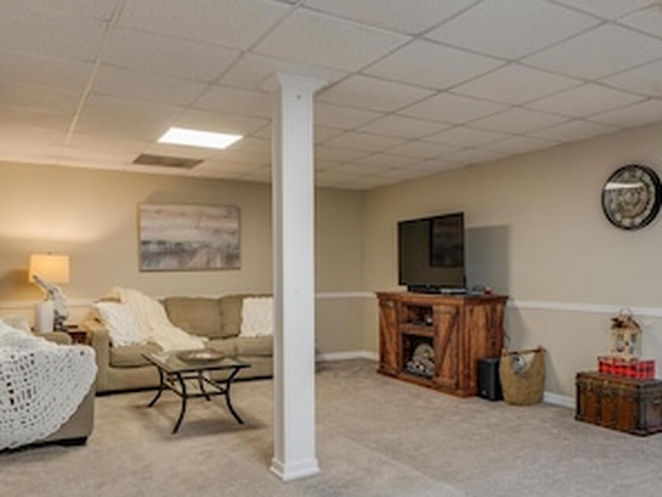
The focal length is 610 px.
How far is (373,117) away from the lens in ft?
14.9

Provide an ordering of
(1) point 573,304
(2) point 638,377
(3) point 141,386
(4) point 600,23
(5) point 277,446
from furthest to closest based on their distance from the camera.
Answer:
(3) point 141,386, (1) point 573,304, (2) point 638,377, (5) point 277,446, (4) point 600,23

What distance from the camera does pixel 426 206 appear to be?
720 centimetres

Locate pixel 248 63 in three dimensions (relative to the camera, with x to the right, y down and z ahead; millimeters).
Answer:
(-428, -1007, 3485)

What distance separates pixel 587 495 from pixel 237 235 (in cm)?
551

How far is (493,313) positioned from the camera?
5.78 metres

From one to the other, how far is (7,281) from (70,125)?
2501mm

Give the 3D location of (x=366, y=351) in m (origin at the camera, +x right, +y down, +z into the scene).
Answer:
(0.53, 1.44, 8.43)

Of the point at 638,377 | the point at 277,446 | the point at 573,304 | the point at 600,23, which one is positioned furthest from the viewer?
the point at 573,304

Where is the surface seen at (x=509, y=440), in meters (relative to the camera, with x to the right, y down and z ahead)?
(1.28, 1.37, 4.17)

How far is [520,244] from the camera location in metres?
5.76

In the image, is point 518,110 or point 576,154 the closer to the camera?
point 518,110

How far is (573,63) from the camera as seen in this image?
3.26 metres

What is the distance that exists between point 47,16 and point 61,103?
5.16 feet

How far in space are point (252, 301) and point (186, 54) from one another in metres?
4.20

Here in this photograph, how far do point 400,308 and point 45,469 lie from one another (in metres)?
3.81

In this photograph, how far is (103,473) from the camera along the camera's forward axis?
3.77 meters

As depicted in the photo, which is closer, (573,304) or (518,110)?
(518,110)

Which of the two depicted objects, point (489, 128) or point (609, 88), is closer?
point (609, 88)

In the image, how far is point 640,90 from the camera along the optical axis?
12.1 ft

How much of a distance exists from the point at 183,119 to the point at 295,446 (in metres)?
2.60

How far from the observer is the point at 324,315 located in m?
8.24

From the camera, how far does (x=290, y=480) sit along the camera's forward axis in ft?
11.4
